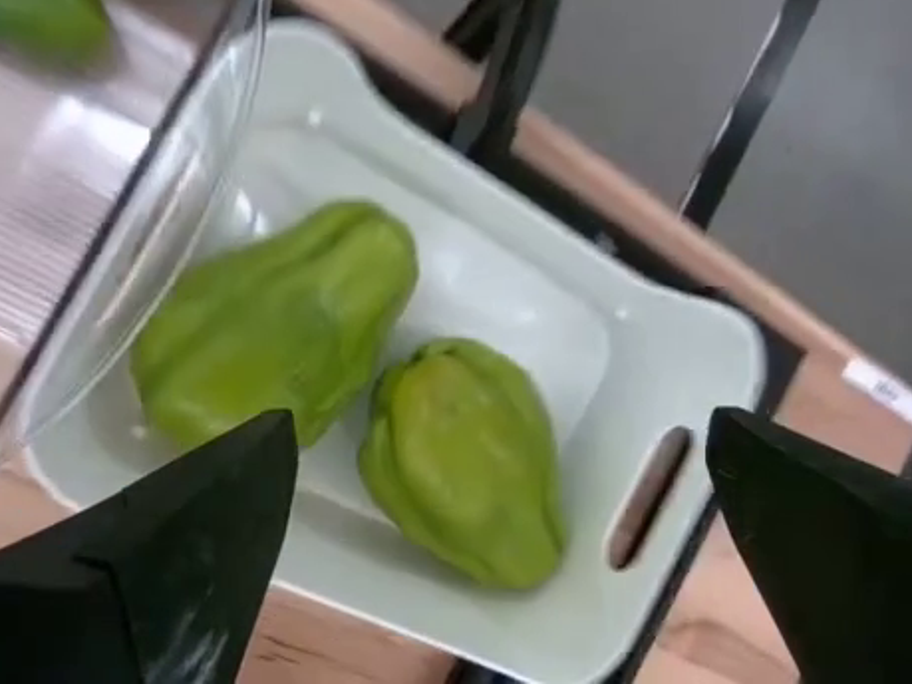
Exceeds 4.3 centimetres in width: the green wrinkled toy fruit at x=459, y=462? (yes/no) yes
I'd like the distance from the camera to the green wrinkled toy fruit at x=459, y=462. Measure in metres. 0.212
